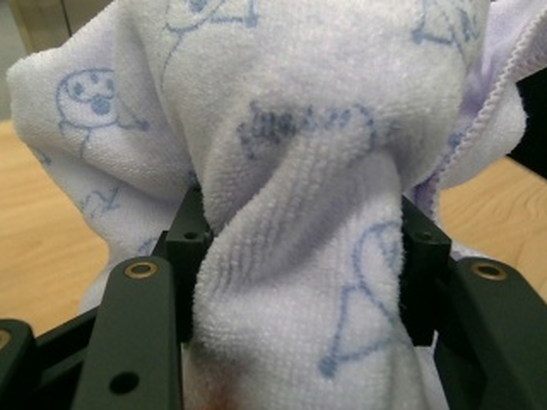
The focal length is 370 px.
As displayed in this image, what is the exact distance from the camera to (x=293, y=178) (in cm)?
6.8

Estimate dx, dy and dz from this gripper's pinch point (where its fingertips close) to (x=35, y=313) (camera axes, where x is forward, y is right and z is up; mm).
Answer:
(97, -145, -57)

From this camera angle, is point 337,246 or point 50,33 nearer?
point 337,246

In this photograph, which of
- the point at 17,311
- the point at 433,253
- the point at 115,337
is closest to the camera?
the point at 115,337

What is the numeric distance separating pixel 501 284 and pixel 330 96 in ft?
0.15

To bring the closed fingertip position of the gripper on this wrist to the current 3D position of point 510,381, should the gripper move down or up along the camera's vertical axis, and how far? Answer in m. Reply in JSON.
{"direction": "down", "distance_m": 0.016}

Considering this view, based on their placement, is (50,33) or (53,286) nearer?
(53,286)

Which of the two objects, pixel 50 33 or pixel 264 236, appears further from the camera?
pixel 50 33

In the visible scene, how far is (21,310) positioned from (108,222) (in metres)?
0.16

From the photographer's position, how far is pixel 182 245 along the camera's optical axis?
7.7cm

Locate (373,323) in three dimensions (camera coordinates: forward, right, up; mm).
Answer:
(68, 18, -22)

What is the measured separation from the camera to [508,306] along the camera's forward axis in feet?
0.21

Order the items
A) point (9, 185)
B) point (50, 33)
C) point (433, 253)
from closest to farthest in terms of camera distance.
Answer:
point (433, 253) → point (9, 185) → point (50, 33)

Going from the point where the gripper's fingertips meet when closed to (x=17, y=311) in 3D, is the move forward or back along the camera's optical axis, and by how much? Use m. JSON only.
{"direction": "forward", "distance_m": 0.097}

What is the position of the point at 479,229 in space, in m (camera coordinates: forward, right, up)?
(0.293, 0.158, -0.019)

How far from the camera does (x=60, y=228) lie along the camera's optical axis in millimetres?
261

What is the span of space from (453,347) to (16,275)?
0.835 ft

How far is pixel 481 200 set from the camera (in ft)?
1.05

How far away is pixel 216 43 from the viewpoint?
7.3cm

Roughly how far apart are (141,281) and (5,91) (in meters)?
2.17

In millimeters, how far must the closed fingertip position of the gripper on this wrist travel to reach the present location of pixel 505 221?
260

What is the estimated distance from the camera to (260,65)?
0.228 feet

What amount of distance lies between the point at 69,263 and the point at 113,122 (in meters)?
0.18

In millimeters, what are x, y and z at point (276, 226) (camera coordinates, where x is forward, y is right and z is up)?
(70, 0, -4)

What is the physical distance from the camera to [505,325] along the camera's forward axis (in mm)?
60

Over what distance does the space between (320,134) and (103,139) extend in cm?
5.9

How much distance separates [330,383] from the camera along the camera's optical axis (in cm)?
6.7
